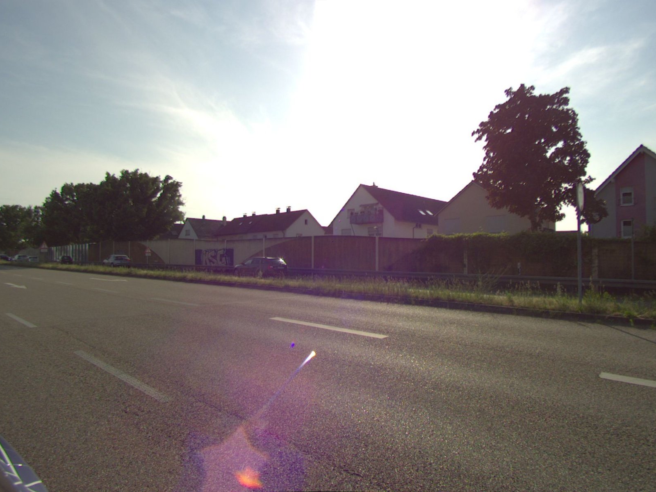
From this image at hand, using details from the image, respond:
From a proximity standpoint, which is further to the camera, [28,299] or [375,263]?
[375,263]

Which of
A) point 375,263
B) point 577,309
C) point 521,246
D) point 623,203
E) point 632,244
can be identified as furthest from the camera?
point 623,203

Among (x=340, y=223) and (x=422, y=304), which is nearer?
(x=422, y=304)

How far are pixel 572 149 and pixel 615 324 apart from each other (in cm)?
2105

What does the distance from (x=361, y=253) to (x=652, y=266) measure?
49.8 ft

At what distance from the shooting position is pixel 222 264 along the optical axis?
118ft

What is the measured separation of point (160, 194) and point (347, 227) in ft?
108

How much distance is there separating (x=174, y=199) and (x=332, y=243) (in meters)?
46.4

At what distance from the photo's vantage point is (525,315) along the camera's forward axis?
28.2 ft

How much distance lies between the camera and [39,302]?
39.4 feet

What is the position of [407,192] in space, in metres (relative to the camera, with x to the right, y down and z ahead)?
(12.10, -7.97, 62.53)

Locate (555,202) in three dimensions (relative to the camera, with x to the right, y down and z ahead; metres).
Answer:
(13.79, -2.57, 24.94)

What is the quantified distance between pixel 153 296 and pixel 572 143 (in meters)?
25.1

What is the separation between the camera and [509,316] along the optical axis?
8.45m

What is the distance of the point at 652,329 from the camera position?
7110 mm

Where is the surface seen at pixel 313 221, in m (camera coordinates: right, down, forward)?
(-2.57, -4.09, 70.14)

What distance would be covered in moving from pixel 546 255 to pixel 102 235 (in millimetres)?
66744

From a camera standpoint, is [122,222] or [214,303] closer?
[214,303]

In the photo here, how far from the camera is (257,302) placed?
1103cm

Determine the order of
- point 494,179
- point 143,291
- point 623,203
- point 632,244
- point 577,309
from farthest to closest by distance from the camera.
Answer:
1. point 623,203
2. point 494,179
3. point 632,244
4. point 143,291
5. point 577,309

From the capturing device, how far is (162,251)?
1899 inches

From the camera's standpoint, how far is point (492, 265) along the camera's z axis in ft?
69.9

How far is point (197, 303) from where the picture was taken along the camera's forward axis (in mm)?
10779
